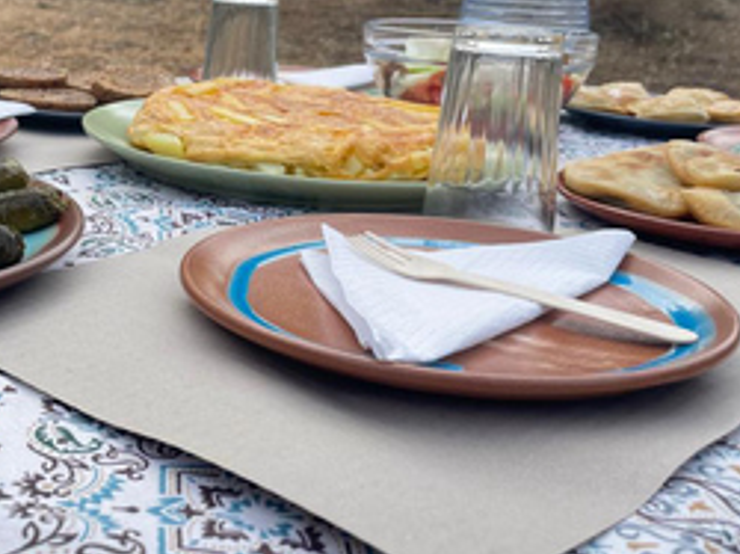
The distance between the lens and the beige placemat at pixel (398, 442) is 26 in.
The estimated depth of the small bowl at pixel (436, 51) from the camera is 55 in.
In camera coordinates, point (87, 466) has a depth of 26 in.
The camera sees the white folded napkin at pixel (451, 306) at a depth of 30 in.
From where the picture was taken, point (711, 250) is about 39 in away.
